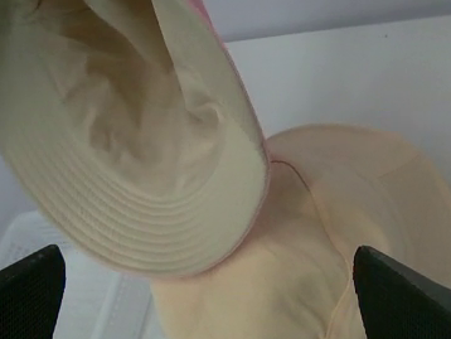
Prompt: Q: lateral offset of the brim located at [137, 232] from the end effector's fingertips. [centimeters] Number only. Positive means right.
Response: -5.2

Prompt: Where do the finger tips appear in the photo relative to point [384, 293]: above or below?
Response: above

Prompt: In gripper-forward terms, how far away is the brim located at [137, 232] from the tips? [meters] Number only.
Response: 0.115

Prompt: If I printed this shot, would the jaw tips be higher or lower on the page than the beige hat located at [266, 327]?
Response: higher

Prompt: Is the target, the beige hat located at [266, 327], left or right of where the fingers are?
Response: right

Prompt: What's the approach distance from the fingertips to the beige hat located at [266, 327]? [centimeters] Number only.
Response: 4.2

